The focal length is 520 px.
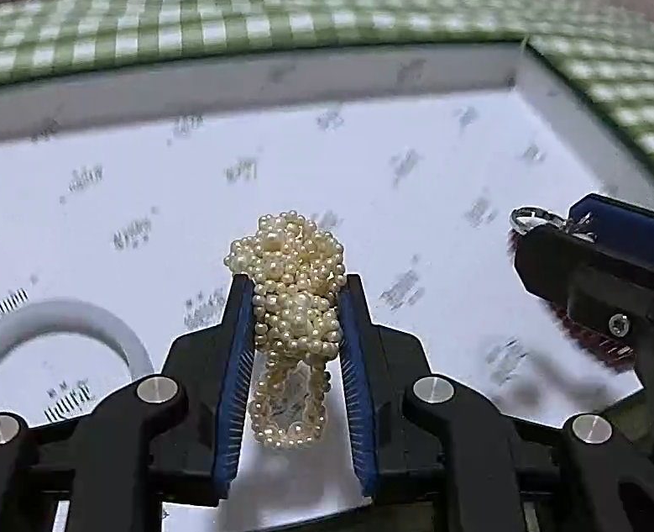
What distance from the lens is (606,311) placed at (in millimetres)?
100

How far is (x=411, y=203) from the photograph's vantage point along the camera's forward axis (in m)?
0.224

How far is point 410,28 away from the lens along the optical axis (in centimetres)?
32.0

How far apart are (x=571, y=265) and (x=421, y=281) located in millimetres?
86

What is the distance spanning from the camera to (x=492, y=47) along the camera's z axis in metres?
0.272

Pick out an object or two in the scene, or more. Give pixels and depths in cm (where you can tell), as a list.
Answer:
- white bangle [50, 345]
- shallow white box [575, 102]: 24.8 cm

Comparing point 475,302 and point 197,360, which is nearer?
point 197,360

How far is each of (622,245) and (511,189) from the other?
4.43 inches

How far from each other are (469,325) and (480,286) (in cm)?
2.0

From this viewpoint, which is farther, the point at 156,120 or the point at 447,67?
the point at 447,67

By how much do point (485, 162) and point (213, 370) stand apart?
0.197 meters

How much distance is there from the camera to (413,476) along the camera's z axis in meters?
0.072

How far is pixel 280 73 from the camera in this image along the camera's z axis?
24.9cm

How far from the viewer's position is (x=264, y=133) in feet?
0.805

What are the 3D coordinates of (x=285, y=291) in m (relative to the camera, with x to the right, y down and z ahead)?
(-0.009, 0.006, 0.120)

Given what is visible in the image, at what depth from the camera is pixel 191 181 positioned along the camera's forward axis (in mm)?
221

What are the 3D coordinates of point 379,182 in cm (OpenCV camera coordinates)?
(2.4, -3.7, 23.1)

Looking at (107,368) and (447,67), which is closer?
(107,368)
